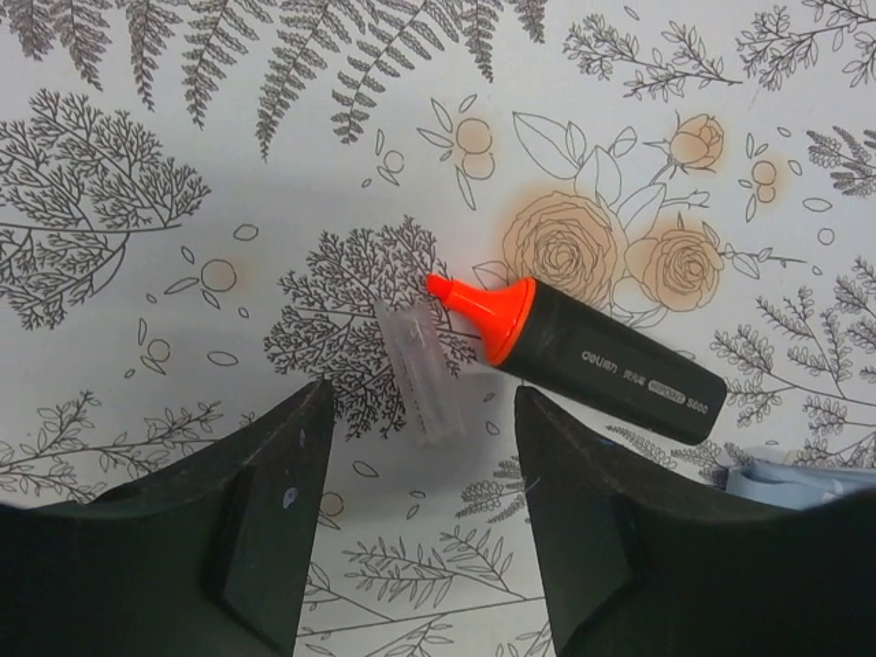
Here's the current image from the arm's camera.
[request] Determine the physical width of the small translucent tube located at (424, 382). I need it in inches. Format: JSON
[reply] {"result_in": 0.6}
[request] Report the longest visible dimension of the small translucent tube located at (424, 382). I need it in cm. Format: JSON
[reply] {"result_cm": 4.1}
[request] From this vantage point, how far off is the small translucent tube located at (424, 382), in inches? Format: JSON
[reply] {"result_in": 6.2}
